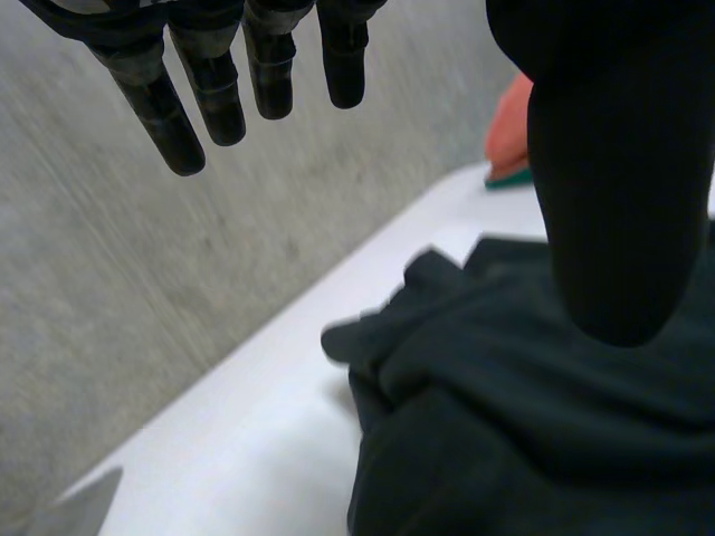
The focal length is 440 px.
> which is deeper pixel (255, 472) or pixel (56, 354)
Pixel (56, 354)
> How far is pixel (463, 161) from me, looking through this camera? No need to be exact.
103 centimeters
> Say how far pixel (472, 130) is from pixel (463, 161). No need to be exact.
9 centimeters
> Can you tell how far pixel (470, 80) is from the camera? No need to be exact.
105 centimeters
